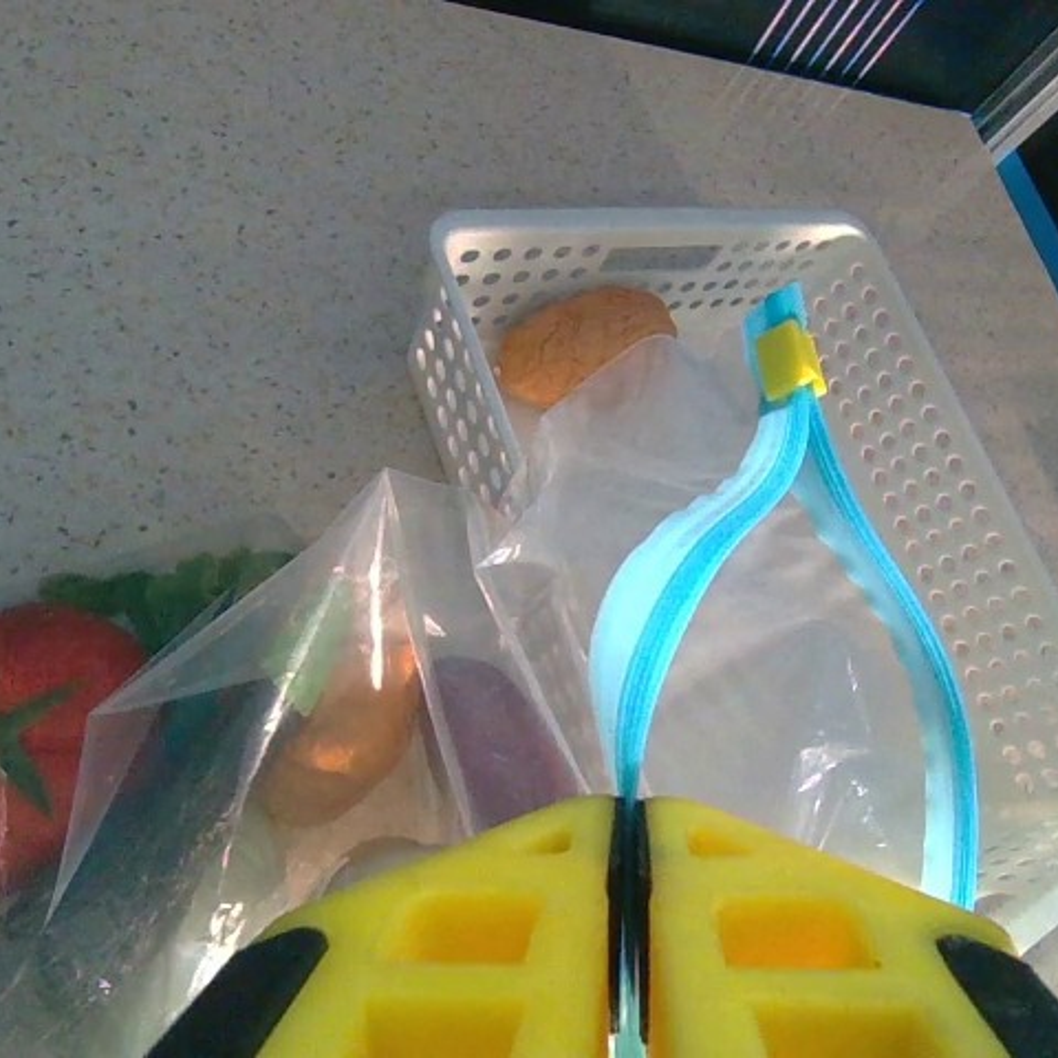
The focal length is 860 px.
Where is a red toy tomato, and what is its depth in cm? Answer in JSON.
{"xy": [7, 684], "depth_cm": 25.8}
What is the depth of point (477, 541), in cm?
37.0
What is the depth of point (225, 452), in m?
0.345
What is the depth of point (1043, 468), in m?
0.592
